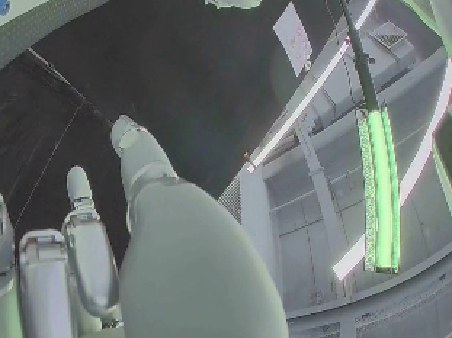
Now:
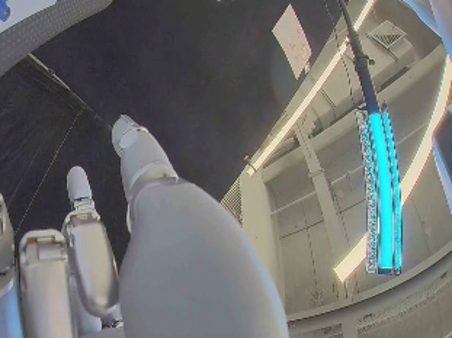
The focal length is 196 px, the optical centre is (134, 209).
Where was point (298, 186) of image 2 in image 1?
[298, 184]
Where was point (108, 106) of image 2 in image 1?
[107, 102]
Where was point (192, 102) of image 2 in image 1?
[192, 98]
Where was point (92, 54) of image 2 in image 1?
[92, 49]
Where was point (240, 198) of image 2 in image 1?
[240, 195]
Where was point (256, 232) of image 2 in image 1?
[255, 230]
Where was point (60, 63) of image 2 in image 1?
[60, 58]
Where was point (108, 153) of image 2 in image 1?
[107, 149]
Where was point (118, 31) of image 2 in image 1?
[118, 26]
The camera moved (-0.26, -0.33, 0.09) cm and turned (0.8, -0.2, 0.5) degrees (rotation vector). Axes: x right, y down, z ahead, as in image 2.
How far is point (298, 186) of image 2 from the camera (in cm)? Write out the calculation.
In image 1: (298, 184)
Lens distortion: too large to triangulate
Depth ~ 234.0 cm
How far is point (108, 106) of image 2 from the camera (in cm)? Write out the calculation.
In image 1: (107, 102)
Lens distortion: too large to triangulate
Depth ~ 92.1 cm
